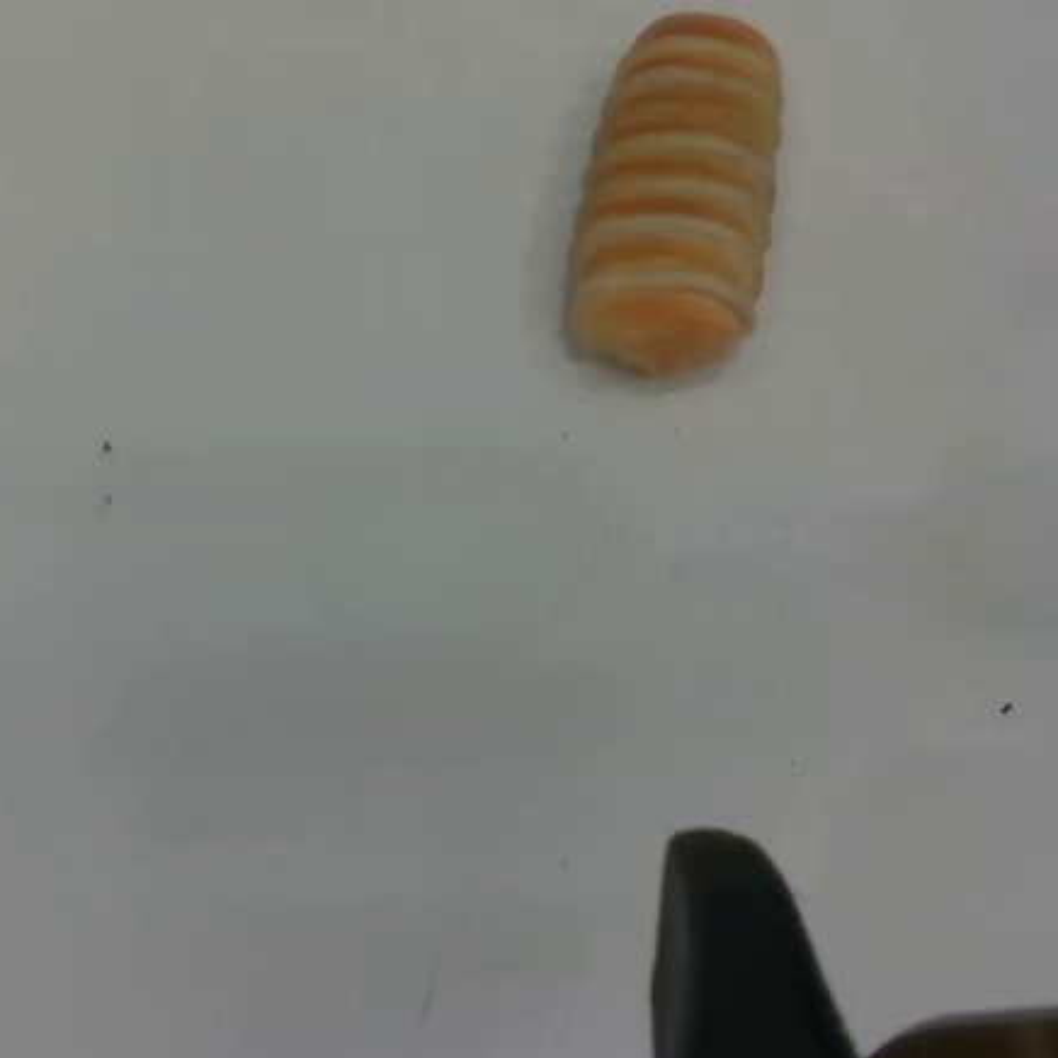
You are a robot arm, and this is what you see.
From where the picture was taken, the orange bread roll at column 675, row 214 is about 50 cm away.
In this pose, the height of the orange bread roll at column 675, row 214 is 4 cm.
